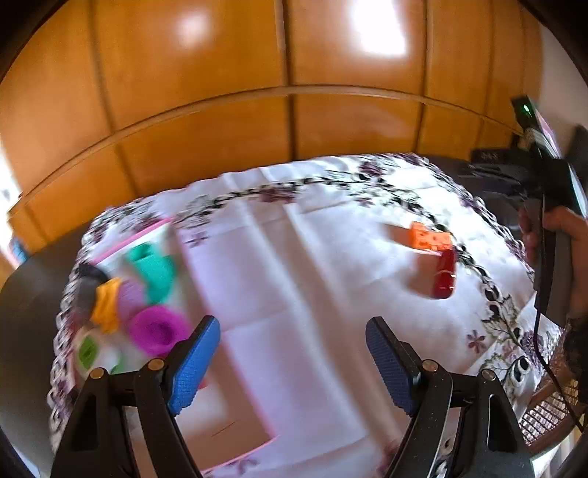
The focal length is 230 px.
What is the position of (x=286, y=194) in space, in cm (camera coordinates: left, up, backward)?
(0.9, 10.2, -36.0)

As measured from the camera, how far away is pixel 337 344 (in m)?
0.194

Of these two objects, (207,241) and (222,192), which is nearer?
(207,241)

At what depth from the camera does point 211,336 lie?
0.329 ft

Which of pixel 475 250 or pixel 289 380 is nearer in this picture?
pixel 289 380

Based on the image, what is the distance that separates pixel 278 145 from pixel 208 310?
396 mm

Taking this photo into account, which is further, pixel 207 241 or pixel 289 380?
pixel 207 241

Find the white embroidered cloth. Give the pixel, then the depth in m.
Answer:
[294, 257], 0.267 m

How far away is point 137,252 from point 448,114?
2.776ft

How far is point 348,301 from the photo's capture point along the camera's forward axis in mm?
226

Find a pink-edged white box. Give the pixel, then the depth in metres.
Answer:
[147, 235], 0.274 metres

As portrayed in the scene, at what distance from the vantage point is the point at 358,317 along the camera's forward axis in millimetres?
212

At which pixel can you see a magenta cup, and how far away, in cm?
[158, 329], 17.1 cm

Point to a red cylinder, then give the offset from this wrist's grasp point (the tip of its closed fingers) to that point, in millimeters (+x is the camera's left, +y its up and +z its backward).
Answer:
(445, 274), offset (-177, 14, -88)

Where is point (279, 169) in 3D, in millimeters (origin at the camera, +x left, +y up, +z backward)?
(26, 174, -426)

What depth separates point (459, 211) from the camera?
33.2 cm

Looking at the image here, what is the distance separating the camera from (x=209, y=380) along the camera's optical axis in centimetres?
16.8

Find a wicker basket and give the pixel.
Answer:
(551,416)

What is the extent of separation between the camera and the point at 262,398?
0.527 ft

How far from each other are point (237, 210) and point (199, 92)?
10.39 inches

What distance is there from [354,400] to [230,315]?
142 millimetres

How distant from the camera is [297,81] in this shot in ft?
1.190
